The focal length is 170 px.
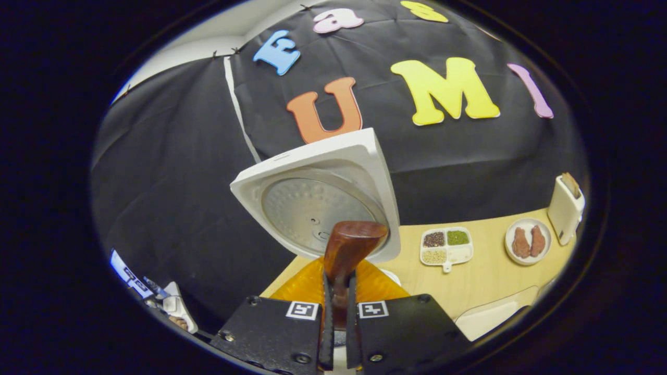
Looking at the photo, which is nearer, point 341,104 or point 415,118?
point 415,118

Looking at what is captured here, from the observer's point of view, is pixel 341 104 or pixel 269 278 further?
pixel 269 278

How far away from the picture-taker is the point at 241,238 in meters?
0.765

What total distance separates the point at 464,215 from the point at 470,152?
291 millimetres

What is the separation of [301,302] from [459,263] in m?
0.457

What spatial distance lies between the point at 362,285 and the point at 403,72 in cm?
68.5

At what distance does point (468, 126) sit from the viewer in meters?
0.402

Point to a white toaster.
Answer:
(565,208)

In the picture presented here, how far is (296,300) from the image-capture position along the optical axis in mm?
76

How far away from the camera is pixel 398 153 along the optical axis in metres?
0.559

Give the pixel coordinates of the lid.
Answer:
(312, 200)

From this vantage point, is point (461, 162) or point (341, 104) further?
point (341, 104)

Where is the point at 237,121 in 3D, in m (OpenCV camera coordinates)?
(-0.499, -0.399, 0.670)

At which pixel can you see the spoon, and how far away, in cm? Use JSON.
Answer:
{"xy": [348, 247], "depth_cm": 8.6}

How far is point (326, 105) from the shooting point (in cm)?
57.1

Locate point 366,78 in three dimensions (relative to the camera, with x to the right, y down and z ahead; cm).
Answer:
(11.4, -46.9, 47.7)

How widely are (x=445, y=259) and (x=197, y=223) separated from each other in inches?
45.59

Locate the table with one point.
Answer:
(485, 282)

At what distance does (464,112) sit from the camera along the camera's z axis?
0.391 meters

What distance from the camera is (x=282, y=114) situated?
0.638 m

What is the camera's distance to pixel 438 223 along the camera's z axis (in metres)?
0.589
